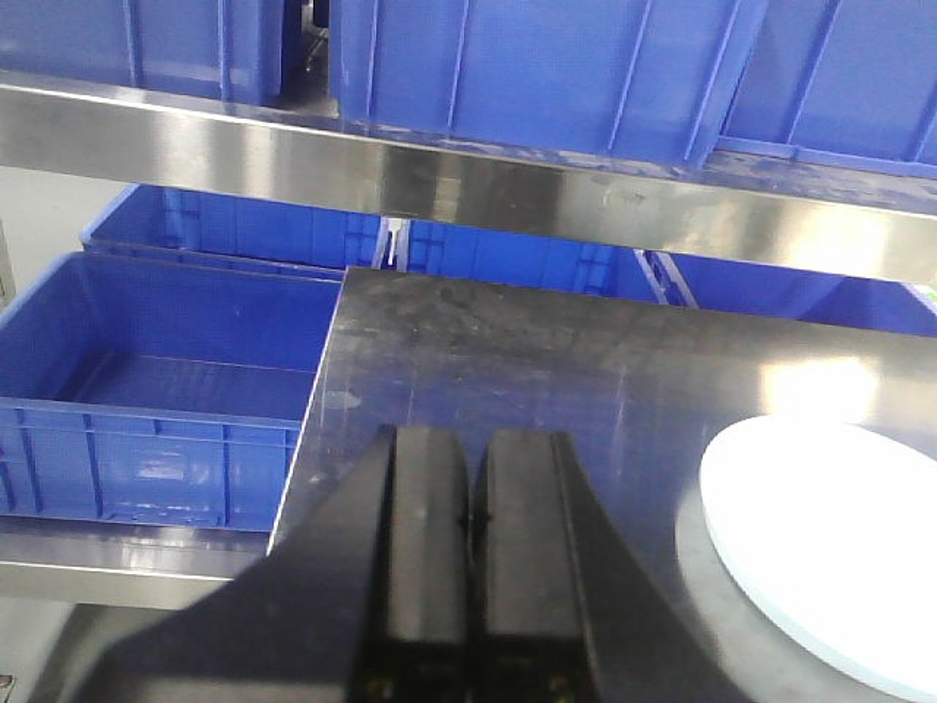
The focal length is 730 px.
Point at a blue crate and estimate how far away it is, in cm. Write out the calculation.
Position in the image: (633, 79)
Opposite edges: (333, 82), (737, 82)
Apparent size = 737 - 333 = 404 px
Physical size ≈ 31.8 cm
Distance from the camera = focal length × physical size / apparent size = 730 × 31.8 / 404 = 57.5 cm
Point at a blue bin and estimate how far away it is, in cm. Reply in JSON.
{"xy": [229, 50], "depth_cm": 55.1}
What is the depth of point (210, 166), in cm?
53.5
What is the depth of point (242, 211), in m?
1.300
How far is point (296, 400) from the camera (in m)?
1.053
